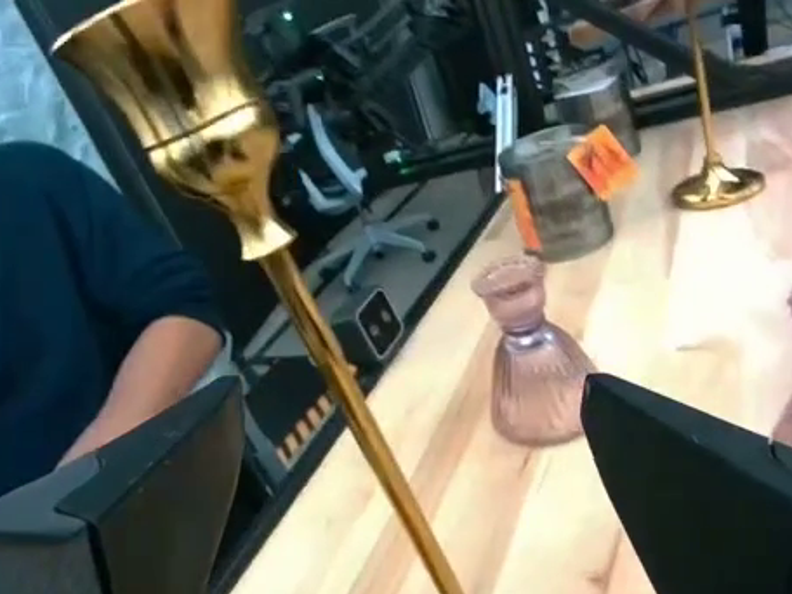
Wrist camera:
Question: How long is a straight line from the fingertips to the gold holder at (155, 49) (cm)? Number only.
Answer: 7.6

Question: up or down, tool frame, gripper line to the orange tag at (603, 162), how far
Answer in cm. Number only. Use signs: + is down.
Answer: -0.9

Question: Which way must you shift to be aligned with the orange tag at (603, 162): left or right?
Answer: right

Question: Along the gripper's axis, how far is the orange tag at (603, 162) ahead of the jaws (cm)? Number only.
Answer: 34.8

